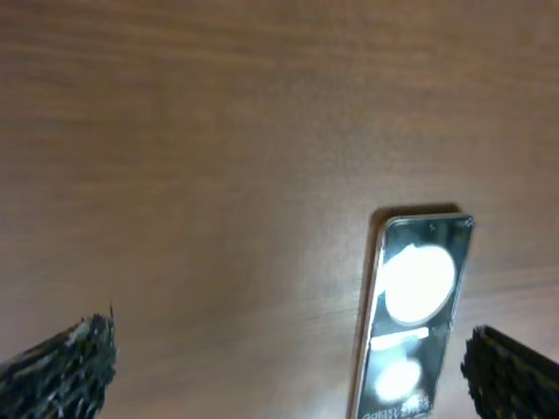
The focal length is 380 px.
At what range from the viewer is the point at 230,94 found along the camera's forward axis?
0.588ft

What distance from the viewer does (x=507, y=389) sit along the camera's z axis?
0.080m

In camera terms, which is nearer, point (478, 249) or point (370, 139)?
point (370, 139)

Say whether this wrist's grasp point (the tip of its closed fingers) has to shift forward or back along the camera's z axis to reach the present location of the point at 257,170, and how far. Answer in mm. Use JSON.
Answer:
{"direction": "forward", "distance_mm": 99}

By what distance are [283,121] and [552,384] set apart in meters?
0.155

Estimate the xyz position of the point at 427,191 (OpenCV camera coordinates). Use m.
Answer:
(0.094, -0.011, 0.235)

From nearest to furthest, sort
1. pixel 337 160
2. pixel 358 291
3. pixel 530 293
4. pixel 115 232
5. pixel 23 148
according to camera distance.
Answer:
pixel 23 148 → pixel 115 232 → pixel 337 160 → pixel 358 291 → pixel 530 293

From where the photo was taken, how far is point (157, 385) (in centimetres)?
20.8

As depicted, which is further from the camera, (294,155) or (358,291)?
(358,291)

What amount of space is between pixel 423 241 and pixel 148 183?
16.5 cm

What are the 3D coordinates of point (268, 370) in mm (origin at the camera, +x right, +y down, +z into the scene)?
(-7, 98, 231)

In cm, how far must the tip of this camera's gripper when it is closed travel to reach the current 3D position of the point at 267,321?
13.0

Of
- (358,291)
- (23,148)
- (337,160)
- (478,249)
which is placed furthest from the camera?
(478,249)

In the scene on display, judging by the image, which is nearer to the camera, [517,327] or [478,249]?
[478,249]

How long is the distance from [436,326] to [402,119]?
148 millimetres

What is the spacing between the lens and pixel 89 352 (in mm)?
86

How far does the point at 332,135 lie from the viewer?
202mm

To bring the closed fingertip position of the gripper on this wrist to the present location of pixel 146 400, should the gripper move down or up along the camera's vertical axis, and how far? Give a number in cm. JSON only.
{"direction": "down", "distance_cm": 7.1}

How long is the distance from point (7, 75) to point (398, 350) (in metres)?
0.263

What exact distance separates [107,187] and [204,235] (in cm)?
5.0

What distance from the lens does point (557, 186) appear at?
27.6 centimetres

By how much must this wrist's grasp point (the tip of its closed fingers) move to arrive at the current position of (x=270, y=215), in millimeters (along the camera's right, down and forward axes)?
(-8, -30, 108)

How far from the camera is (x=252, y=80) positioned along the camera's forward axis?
0.594 feet

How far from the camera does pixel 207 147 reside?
0.599 ft

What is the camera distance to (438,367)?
0.910 feet

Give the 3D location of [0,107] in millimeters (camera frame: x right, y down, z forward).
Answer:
(-109, -40, 152)

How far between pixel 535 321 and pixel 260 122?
29.7 cm
